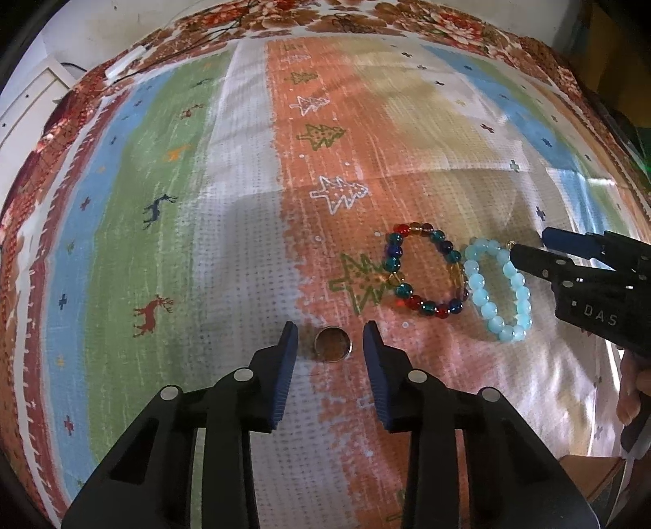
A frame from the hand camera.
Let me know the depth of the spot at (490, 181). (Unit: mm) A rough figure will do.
Roughly 181 mm.
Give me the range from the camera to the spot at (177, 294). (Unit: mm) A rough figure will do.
Roughly 136 mm.
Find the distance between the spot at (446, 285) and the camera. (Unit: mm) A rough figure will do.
Roughly 147 mm.
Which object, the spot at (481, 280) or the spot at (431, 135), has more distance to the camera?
The spot at (431, 135).
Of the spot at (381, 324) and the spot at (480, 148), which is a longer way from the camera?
The spot at (480, 148).
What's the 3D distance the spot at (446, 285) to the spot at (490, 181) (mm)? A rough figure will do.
Roughly 118 mm.
